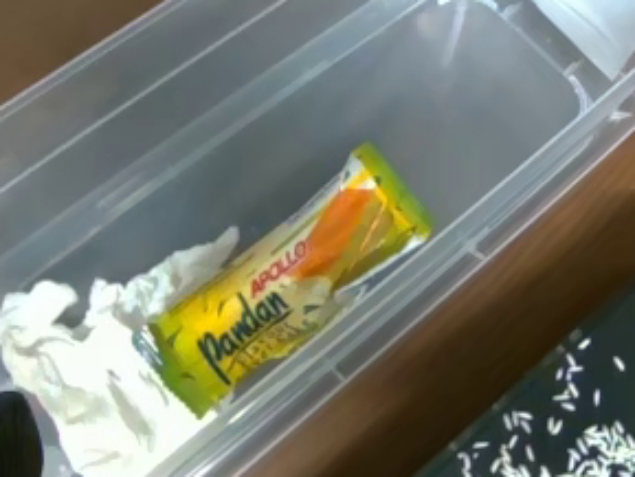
Report the point-to-point distance between the spot at pixel (409,152) and the spot at pixel (260,139). Measure in millimetres. Format: JSON
Answer: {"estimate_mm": 74}
Checking: how far is the spot at pixel (409,152) from my camera right now, in millimetres? Format: JSON
Answer: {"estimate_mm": 349}
At what distance from the camera does the spot at pixel (581,185) appear, in millimetres? Format: JSON
Answer: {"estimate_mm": 343}
How far off is the spot at pixel (394,132) from whoever took this picture, in millimetres? Format: JSON
Answer: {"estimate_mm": 353}
distance from camera to the spot at pixel (260,139), in millimetres? Format: JSON
Answer: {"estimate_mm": 352}
Tell me the distance between the camera and the spot at pixel (532,313). Measure in millimetres. Format: JSON
Answer: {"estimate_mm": 323}
From where this photo was taken, how far away is the spot at pixel (5,245), in millimetres? Format: JSON
Answer: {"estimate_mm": 312}
